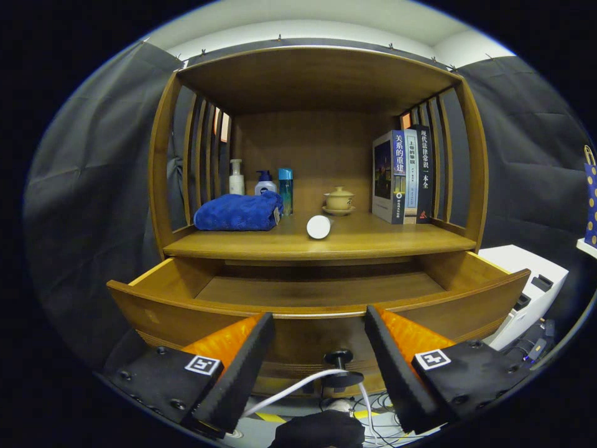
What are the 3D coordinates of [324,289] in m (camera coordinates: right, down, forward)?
(0.051, 0.155, 0.397)

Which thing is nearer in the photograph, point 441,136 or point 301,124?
point 441,136

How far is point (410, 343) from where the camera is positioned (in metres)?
0.077

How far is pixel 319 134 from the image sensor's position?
0.604 meters

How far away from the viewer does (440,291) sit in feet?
1.083

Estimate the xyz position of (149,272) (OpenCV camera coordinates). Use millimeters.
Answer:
(-238, 83, 248)

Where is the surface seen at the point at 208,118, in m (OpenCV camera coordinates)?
(-0.245, -0.319, 0.430)

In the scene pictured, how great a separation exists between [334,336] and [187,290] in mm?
321

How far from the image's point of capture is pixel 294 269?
0.501 meters

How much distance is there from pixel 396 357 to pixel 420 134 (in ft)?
1.734

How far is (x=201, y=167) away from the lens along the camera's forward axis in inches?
17.03

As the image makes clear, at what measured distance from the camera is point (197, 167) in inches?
16.58

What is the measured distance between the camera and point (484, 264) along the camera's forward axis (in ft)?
0.747

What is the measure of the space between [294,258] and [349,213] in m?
0.372

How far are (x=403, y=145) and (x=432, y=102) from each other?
20.2cm

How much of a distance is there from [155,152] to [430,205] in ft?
2.013

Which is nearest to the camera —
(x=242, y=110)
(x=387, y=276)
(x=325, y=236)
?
(x=325, y=236)

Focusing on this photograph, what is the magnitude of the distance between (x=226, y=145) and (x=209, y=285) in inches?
18.83

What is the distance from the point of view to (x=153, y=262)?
34.93 inches

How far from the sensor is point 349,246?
0.307 m

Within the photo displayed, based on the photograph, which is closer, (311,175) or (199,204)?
(199,204)

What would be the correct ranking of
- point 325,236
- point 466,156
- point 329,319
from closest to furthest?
point 329,319 < point 325,236 < point 466,156

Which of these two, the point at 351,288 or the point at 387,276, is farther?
the point at 387,276
